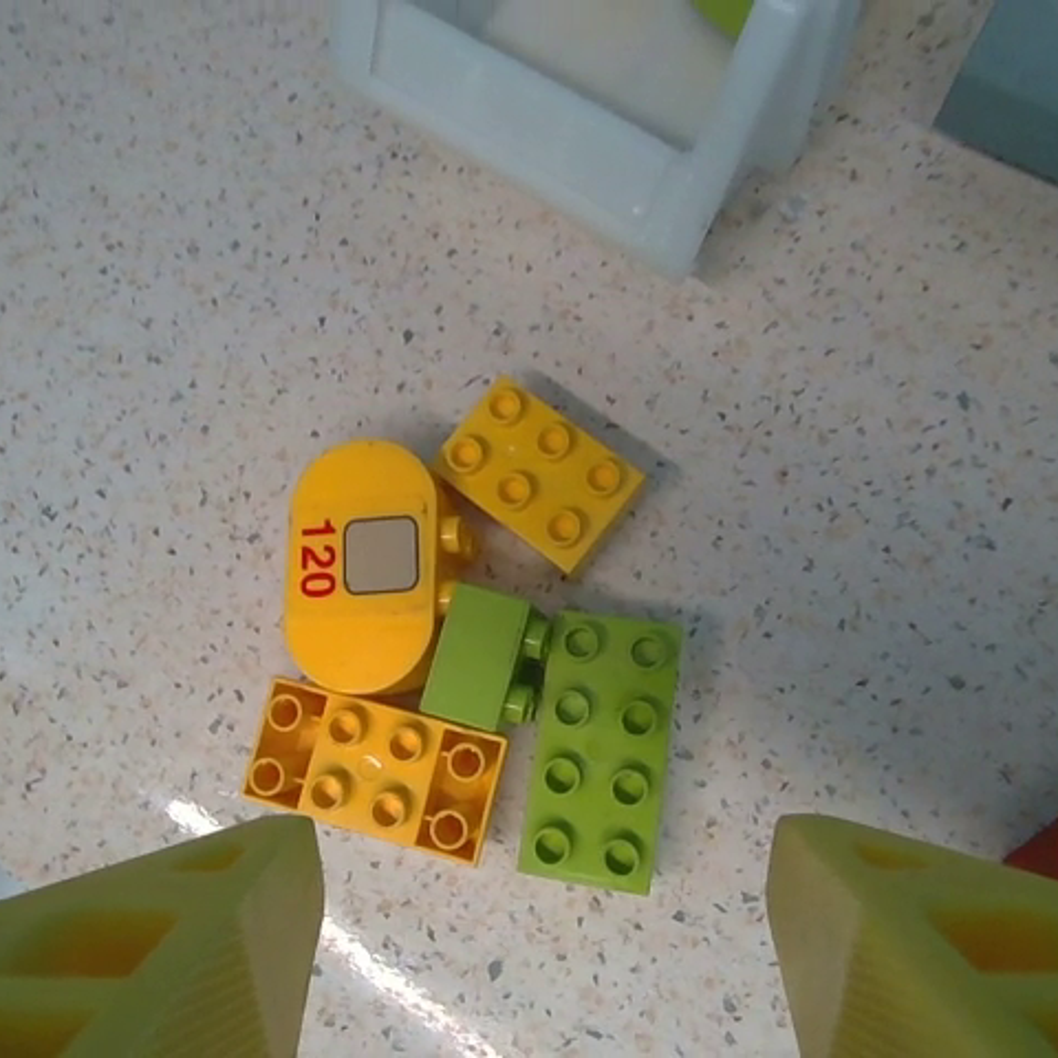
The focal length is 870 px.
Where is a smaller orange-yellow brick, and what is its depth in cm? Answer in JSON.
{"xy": [538, 474], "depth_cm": 22.1}
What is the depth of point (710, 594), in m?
0.23
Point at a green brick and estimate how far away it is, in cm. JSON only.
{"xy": [611, 666], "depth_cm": 20.9}
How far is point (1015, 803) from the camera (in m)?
0.21
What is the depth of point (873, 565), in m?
0.22
